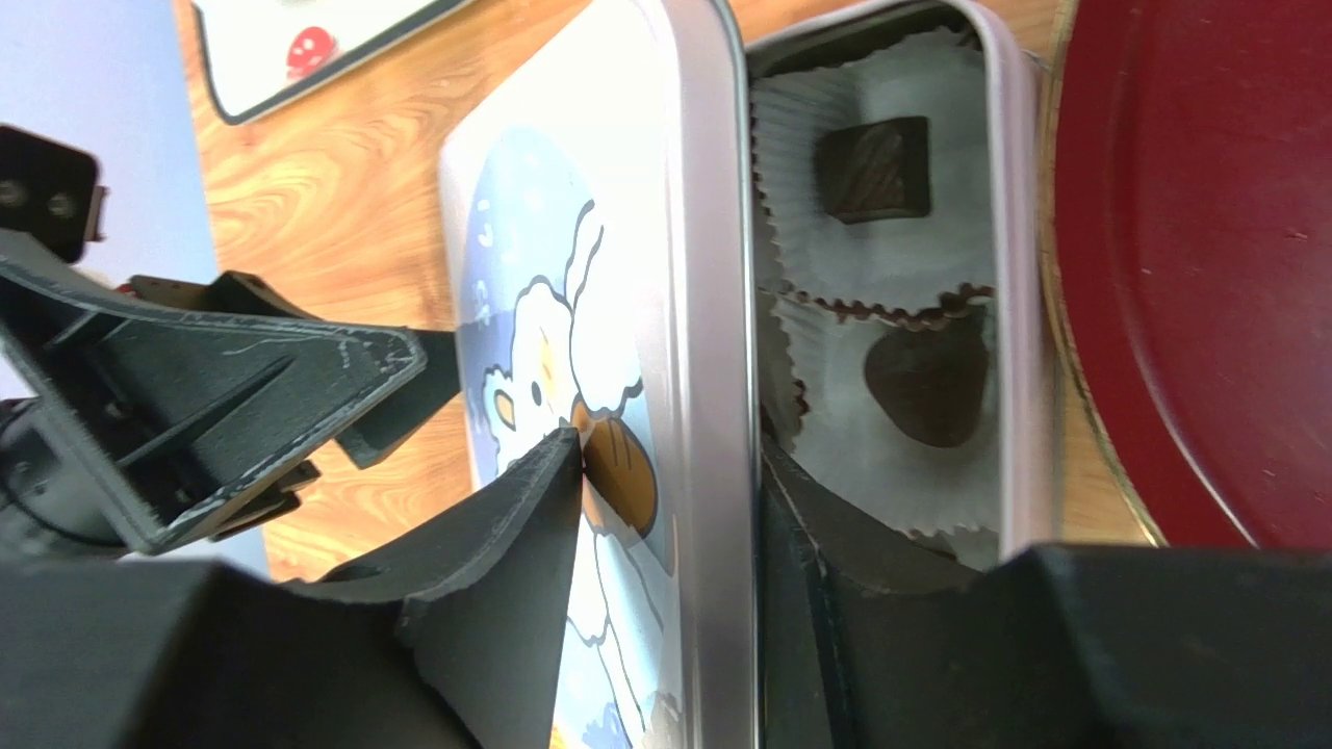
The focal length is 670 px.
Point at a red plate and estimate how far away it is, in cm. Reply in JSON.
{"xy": [1195, 105], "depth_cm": 14.8}
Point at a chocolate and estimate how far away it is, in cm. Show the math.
Location: (871, 157)
Opposite edges: (816, 177), (928, 165)
Apparent span = √((928 - 816)² + (177 - 165)²) = 113 px
Real span ≈ 3.2 cm
Distance = focal length × real span / apparent span = 670 × 3.2 / 113 = 19.0 cm
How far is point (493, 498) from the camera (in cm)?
10.2
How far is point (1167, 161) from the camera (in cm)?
15.2
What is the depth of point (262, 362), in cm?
18.7
